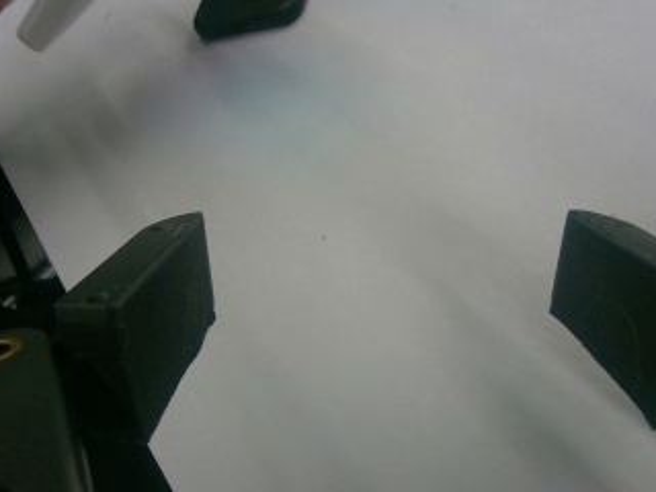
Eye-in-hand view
The depth at the spot at pixel (372, 124) is 8.3 inches.
From the viewpoint of this photo, the spot at pixel (206, 44) is 11.5 inches away.
Along the optical axis, the spot at pixel (126, 56) is offset behind the spot at pixel (335, 386) by 6.2 inches.
Depth-wise, of the spot at pixel (365, 58) and the spot at pixel (568, 439), the nearer is the spot at pixel (568, 439).
The real-world distance between the spot at pixel (568, 439) and the spot at pixel (206, 44) is approximately 11.5 inches.
In camera coordinates, the spot at pixel (165, 271) has a depth of 3.2 inches.
